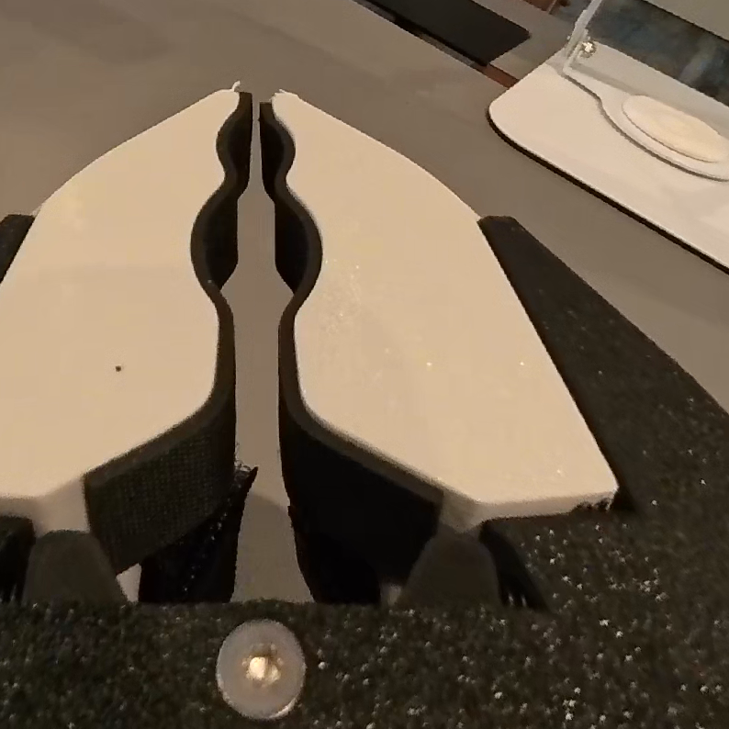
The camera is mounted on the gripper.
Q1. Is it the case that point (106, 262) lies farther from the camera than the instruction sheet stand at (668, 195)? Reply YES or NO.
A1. NO

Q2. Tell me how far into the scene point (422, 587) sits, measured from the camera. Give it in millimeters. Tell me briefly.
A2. Point (422, 587) has a depth from the camera of 64 millimeters.

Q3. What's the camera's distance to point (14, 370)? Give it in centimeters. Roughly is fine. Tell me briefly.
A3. Point (14, 370) appears at a camera distance of 7 centimeters.

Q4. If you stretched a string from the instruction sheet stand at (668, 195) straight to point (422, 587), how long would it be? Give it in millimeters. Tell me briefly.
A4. The Euclidean distance from the instruction sheet stand at (668, 195) to point (422, 587) measures 372 millimeters.

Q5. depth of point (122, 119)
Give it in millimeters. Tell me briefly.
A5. Point (122, 119) appears at a camera distance of 263 millimeters.

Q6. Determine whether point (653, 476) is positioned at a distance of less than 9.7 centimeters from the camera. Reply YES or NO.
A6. YES

